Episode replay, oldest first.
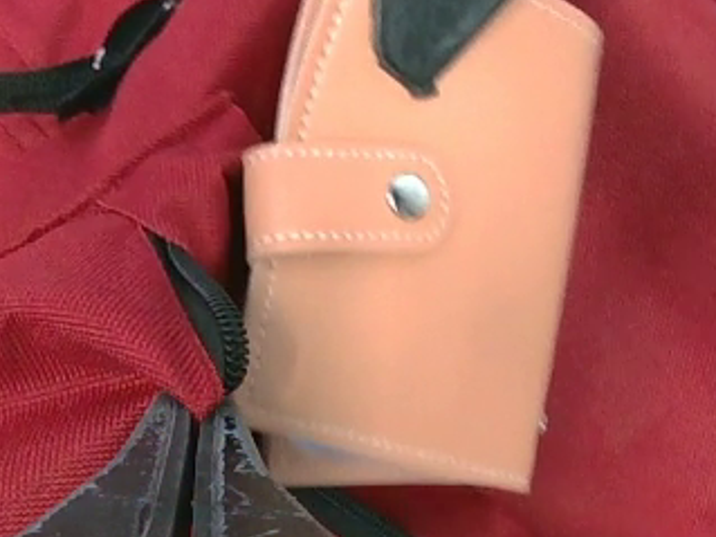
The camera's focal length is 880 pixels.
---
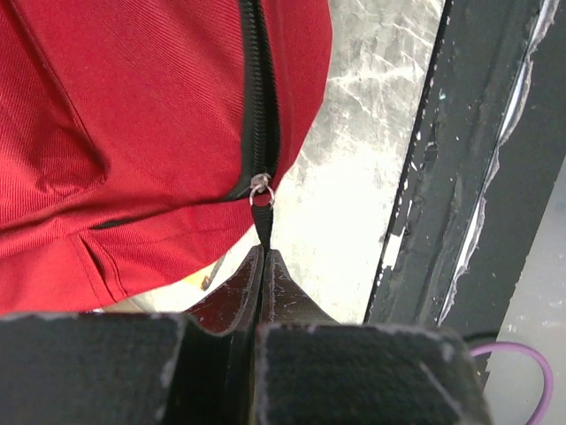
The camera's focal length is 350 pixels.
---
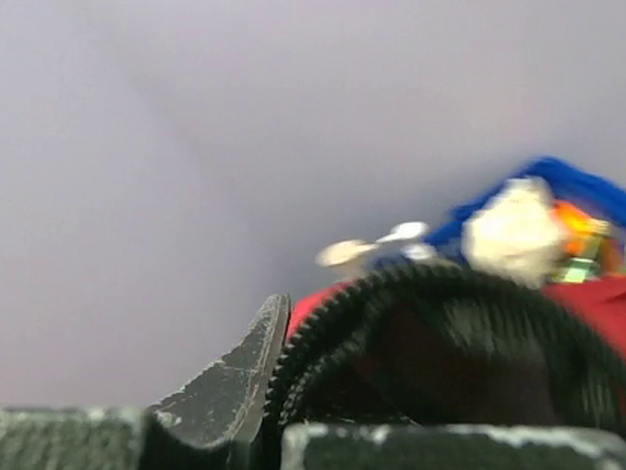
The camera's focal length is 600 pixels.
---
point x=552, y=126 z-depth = 28 inches.
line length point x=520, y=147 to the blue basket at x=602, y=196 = 5 inches.
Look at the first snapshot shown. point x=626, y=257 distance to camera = 9 inches.
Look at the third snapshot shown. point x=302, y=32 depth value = 26 inches.
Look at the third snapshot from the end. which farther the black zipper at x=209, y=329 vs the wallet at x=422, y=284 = The wallet.
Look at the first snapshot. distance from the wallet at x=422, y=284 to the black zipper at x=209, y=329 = 2 inches.
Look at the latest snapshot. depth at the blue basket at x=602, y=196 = 26 inches.
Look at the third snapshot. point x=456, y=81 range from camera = 27 inches.
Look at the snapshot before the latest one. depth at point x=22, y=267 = 9 inches.
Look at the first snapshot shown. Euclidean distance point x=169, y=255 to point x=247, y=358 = 1 inch.
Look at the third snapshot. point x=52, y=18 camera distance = 24 inches.
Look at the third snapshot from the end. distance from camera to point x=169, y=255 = 6 inches.
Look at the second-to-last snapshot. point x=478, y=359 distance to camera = 12 inches.
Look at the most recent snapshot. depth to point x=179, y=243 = 28 inches.
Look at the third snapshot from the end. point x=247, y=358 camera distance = 6 inches.
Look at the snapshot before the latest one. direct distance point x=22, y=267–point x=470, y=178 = 13 inches.
